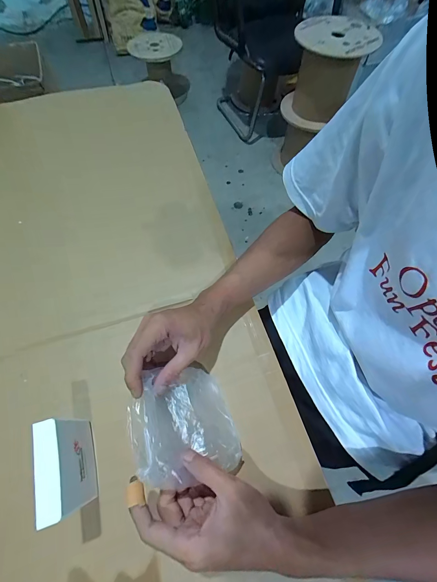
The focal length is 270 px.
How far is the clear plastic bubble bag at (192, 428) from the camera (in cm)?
30.6
